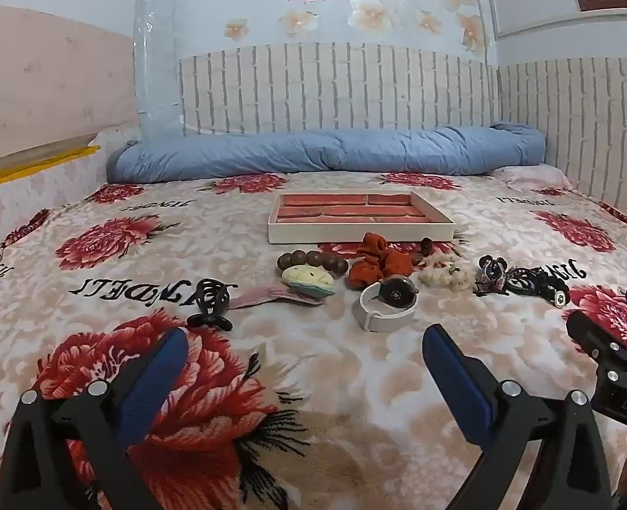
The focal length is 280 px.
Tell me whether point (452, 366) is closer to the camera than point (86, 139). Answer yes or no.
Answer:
yes
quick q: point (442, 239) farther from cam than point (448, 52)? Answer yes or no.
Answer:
no
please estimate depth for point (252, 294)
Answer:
331 millimetres
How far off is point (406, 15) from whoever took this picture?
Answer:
1064 millimetres
